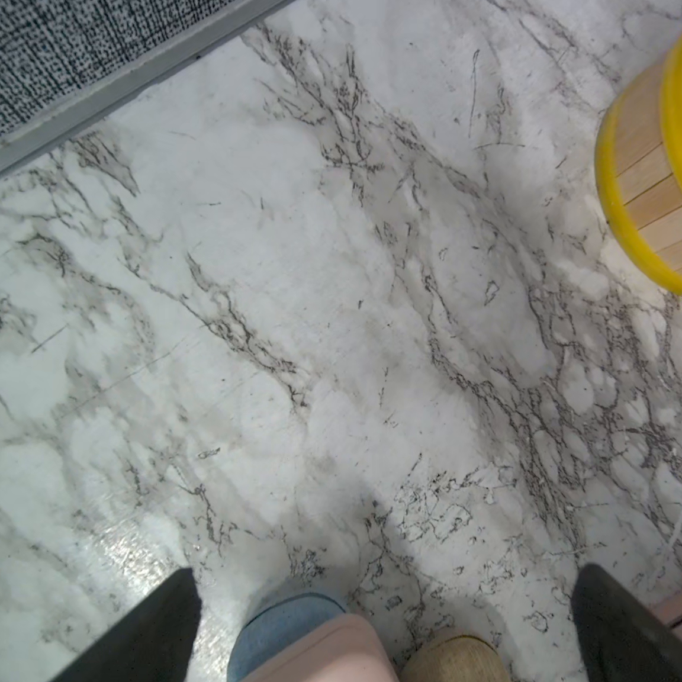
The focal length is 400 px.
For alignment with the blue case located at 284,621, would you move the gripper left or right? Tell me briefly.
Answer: Hmm, left.
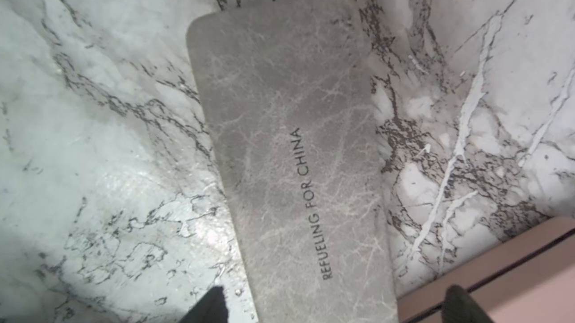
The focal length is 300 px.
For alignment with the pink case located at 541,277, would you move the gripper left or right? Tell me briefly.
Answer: Hmm, right.
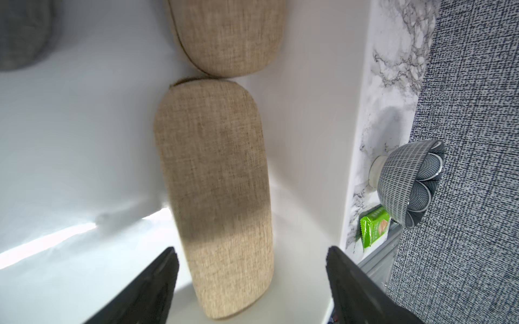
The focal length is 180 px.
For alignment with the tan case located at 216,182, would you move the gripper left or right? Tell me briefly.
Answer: Hmm, left.
